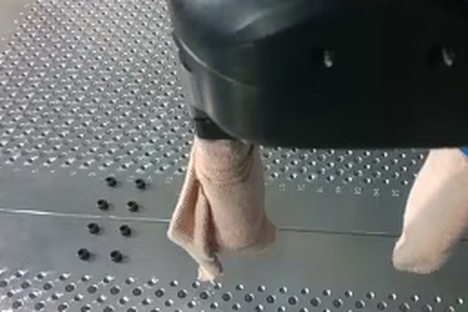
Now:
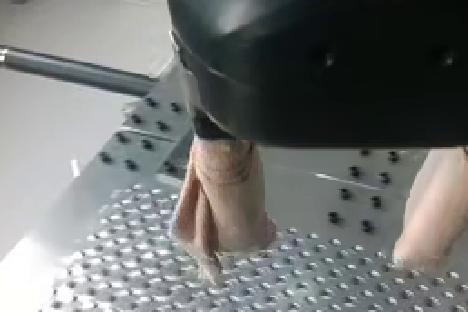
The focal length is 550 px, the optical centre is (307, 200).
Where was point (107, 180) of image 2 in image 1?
out of view
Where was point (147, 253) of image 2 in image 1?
out of view
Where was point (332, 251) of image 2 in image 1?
[85, 286]
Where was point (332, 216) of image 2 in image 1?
[83, 253]
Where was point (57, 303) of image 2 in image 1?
out of view
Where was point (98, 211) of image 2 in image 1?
out of view
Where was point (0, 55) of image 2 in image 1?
out of view
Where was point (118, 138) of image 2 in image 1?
out of view
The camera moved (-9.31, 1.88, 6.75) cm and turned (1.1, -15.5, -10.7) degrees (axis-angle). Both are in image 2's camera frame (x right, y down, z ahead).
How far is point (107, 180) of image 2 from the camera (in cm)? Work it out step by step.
In image 1: out of view, so can't triangulate
Depth by eye ~ 53.6 cm
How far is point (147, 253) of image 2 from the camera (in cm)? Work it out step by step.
In image 1: out of view, so can't triangulate
Depth by eye ~ 47.5 cm
